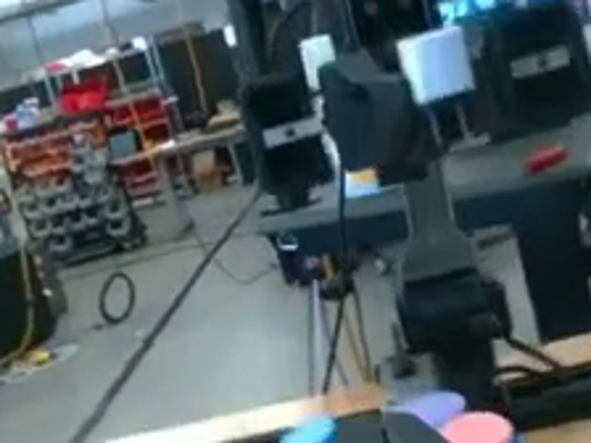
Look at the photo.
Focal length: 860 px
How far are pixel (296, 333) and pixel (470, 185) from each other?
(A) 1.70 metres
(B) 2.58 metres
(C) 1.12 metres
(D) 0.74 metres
B

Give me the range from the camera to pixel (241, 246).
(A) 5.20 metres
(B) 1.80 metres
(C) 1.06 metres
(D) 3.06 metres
A

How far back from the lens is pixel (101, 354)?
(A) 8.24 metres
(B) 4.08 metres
B

